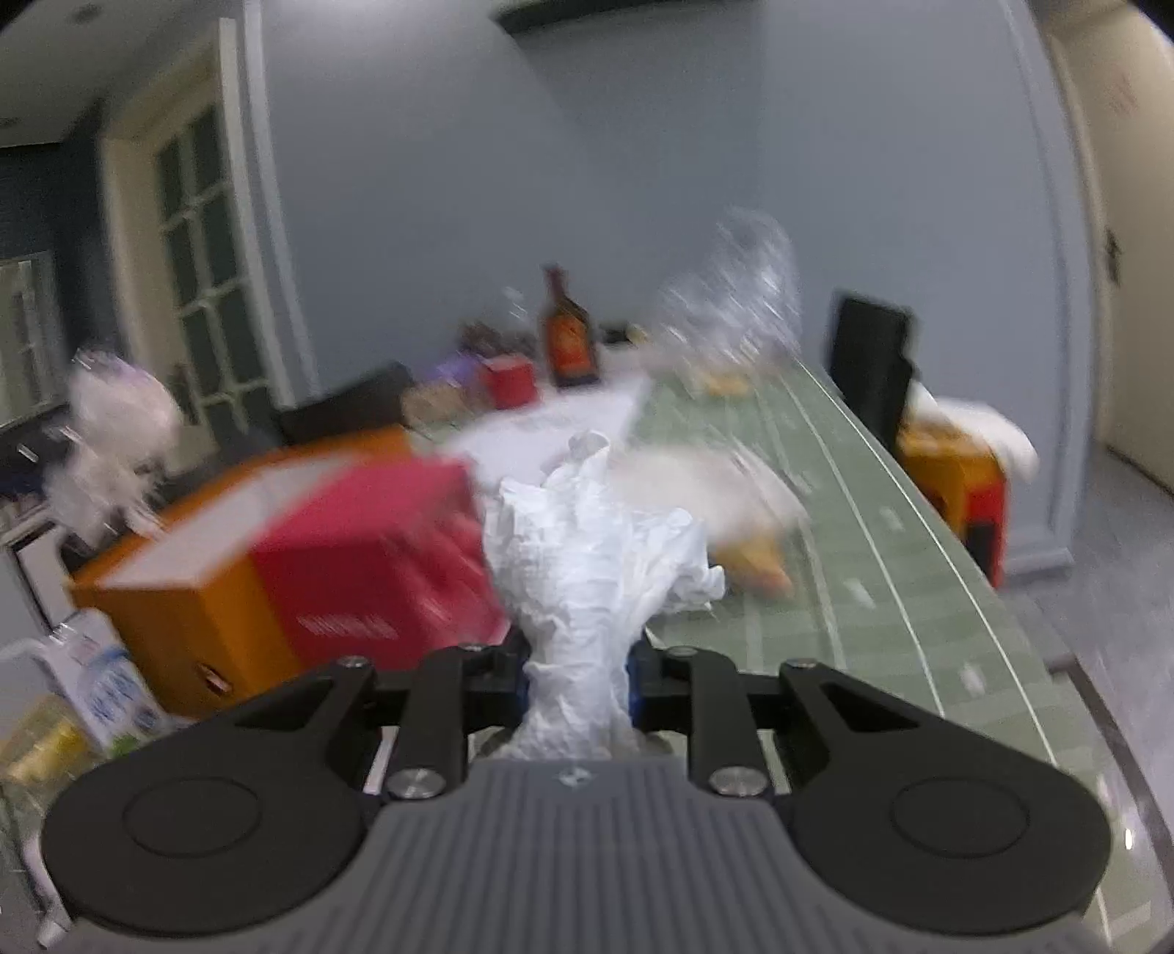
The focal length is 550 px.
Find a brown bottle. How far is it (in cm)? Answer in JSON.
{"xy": [572, 359], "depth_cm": 105.7}
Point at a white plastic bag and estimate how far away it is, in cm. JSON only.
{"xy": [585, 568], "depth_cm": 11.3}
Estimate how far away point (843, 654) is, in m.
0.271
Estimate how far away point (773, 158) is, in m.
0.962
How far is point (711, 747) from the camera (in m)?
0.064
